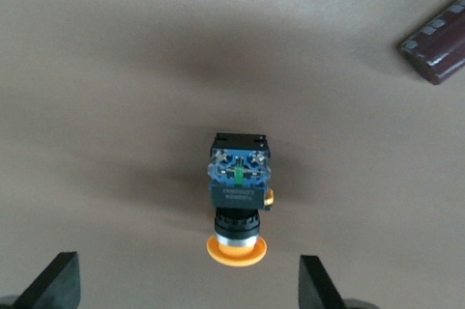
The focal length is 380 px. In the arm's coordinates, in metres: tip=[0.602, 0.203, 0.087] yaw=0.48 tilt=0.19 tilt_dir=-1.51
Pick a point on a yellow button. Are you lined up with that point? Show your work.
Yellow button: pixel (239, 194)
Where the gripper would land: (206, 196)
Gap right in the image ≈ 0.020 m
Gap up in the image ≈ 0.002 m
Image right, in the arm's axes = (cos(yaw), sin(yaw)) = (cos(0.48), sin(0.48)) = (0.887, 0.462)
Image up, in the arm's axes = (-sin(yaw), cos(yaw)) = (-0.462, 0.887)
Move = gap right · image right + gap up · image up = 0.020 · (0.887, 0.462) + 0.002 · (-0.462, 0.887) = (0.017, 0.011) m
New position = tip + move = (0.602, 0.203) + (0.017, 0.011) = (0.619, 0.214) m
Distance to move = √(0.017² + 0.011²) = 0.02025 m
Lined up (within 0.02 m)? 0.02025 ≥ 0.02, so no
